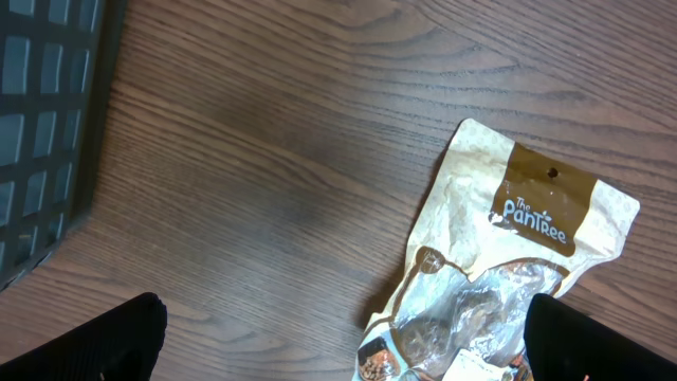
### is the camera less than 100 mm away from point (532, 23)
Write 1 for yes and 0 for no.
0

### is the camera less than 500 mm away from point (242, 264)
Write 1 for yes and 0 for no.
1

### is the camera less than 130 mm away from point (94, 332)
Write 1 for yes and 0 for no.
1

### is the camera less than 560 mm away from point (426, 191)
Write 1 for yes and 0 for no.
1

